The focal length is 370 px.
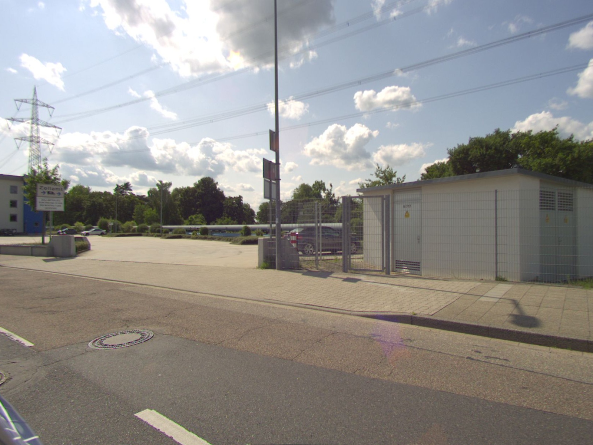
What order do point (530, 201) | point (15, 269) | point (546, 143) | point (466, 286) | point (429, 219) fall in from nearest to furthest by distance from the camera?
point (466, 286), point (530, 201), point (429, 219), point (15, 269), point (546, 143)

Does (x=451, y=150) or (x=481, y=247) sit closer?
(x=481, y=247)

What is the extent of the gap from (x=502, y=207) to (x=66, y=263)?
48.0ft

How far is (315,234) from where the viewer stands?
12.4 meters

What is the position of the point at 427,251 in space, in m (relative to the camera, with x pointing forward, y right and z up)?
(11.32, 4.00, -0.87)

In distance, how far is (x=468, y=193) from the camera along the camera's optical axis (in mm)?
10191

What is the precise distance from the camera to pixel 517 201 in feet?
29.8

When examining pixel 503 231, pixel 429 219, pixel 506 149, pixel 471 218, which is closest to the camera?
pixel 503 231

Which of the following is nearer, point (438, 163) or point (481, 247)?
point (481, 247)

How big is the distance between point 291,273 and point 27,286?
6.39 metres

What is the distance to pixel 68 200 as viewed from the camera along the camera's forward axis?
20.6 meters

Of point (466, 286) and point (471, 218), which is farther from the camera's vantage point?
point (471, 218)

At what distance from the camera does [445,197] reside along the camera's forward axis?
10.8 metres

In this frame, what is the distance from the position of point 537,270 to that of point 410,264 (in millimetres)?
3567

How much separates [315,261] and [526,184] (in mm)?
6771

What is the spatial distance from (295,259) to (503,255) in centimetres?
599

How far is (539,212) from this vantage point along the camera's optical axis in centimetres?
806

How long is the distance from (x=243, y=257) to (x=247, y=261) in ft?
7.31

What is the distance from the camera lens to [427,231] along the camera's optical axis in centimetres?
1134

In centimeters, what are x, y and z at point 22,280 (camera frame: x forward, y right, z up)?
(977, -727, -149)

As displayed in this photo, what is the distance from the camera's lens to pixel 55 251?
16.9 m

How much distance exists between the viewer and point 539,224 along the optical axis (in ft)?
26.5

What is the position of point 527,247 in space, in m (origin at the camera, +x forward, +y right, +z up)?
(9.20, 5.72, -0.60)
